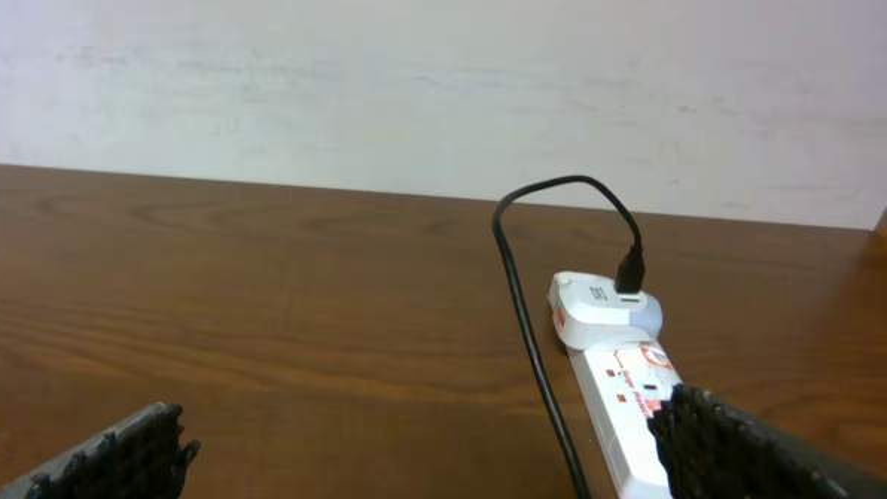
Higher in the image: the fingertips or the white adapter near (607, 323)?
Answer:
The white adapter near (607, 323)
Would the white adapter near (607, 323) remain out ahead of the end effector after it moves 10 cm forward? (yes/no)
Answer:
Yes
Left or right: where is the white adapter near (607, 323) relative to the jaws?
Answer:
right
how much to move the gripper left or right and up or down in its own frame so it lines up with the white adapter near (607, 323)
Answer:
Right 13.6 cm, down 10.2 cm
